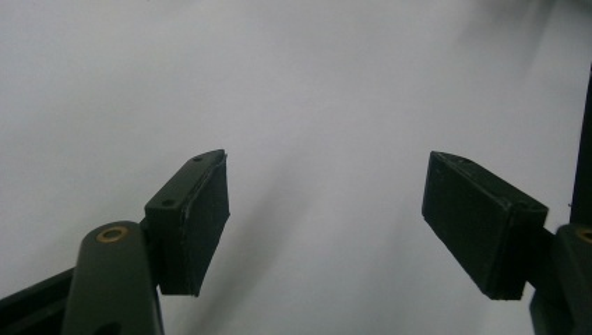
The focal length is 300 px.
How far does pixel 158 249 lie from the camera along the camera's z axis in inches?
2.70

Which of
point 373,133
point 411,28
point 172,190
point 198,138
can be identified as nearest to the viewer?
point 172,190

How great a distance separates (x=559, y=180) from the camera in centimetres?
19.9

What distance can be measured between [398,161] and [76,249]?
167 mm

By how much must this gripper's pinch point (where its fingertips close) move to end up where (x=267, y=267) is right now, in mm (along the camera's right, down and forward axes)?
(-23, 40, 28)

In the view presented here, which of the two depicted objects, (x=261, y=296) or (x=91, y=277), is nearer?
(x=91, y=277)

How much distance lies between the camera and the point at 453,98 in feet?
0.685

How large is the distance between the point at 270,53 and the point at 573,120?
231mm

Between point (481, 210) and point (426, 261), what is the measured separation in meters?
0.091

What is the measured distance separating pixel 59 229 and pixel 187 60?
10.8 cm

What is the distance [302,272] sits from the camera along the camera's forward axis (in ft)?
0.467

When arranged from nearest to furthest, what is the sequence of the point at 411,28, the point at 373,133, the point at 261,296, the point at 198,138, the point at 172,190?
the point at 172,190
the point at 261,296
the point at 198,138
the point at 373,133
the point at 411,28

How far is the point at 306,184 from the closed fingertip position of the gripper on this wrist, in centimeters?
4.8

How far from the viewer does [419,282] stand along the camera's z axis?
0.152m

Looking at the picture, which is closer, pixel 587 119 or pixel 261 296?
pixel 261 296

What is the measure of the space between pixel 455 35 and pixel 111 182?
0.259 metres

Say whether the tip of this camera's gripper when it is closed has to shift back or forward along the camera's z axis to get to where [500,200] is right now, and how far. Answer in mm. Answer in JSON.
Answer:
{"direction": "back", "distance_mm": 40}

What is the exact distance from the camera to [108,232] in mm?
69

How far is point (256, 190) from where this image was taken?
0.153 m

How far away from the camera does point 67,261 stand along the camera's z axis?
12.5 cm

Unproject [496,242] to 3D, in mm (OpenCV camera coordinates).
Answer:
(49, 18, 73)

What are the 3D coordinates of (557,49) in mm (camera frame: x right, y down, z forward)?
(226, -101, 257)

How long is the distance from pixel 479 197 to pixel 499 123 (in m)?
0.165

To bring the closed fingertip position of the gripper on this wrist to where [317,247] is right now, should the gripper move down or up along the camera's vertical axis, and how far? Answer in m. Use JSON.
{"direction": "down", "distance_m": 0.033}

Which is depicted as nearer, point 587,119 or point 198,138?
point 198,138

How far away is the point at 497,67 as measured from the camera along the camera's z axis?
23.2 cm

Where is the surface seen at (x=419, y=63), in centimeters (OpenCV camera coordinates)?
(9.0, -7.4, 21.6)
